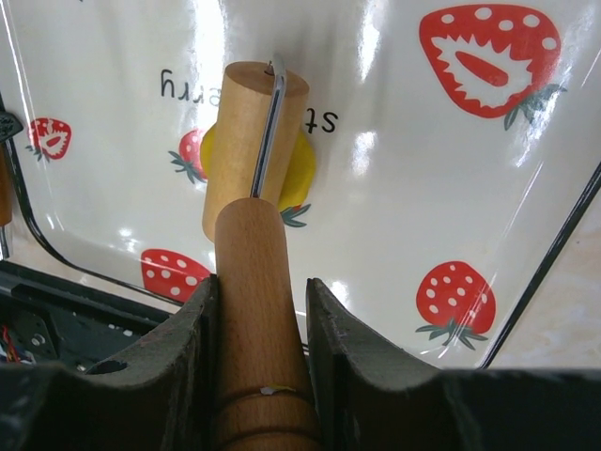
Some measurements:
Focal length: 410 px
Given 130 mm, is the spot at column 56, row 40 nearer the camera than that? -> no
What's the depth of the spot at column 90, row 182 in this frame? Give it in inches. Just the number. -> 11.4
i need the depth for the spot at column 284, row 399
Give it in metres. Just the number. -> 0.097
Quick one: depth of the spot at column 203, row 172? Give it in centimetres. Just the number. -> 25.5
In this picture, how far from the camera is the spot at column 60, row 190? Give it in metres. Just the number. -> 0.303
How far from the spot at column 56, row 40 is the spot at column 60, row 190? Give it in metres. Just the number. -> 0.114
